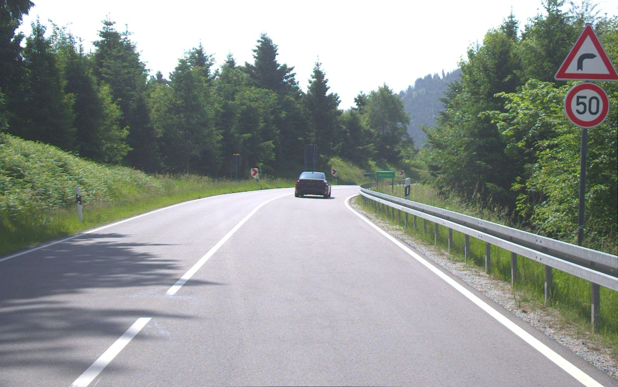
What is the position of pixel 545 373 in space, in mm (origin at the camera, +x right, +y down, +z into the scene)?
(1783, 1364, 8248)

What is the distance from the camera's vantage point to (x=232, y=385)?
766 cm

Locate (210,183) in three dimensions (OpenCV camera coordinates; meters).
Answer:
(-5.29, -0.29, 60.17)

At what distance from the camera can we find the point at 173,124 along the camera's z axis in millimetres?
78294

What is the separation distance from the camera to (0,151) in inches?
1304

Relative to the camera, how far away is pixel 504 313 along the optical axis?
11540 millimetres

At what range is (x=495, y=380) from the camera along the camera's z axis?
7862 millimetres

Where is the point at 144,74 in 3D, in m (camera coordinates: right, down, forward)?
(-11.63, -8.16, 78.98)

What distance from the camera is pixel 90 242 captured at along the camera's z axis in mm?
22230

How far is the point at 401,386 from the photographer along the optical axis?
770 cm

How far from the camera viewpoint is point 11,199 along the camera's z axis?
29.6 metres

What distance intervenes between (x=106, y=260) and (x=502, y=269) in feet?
20.5

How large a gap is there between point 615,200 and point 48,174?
18.2m

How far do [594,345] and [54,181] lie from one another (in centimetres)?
2720

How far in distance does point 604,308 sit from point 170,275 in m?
6.55

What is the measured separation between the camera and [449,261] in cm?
1817

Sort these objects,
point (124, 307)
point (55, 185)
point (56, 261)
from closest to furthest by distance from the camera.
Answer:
1. point (124, 307)
2. point (56, 261)
3. point (55, 185)

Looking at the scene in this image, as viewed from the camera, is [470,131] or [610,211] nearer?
[610,211]

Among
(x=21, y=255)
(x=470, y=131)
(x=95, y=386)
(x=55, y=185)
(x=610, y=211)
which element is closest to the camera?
(x=95, y=386)

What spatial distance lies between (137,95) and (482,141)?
111ft

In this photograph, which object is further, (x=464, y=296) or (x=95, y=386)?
(x=464, y=296)

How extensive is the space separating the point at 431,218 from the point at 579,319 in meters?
12.5

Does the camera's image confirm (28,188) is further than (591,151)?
Yes
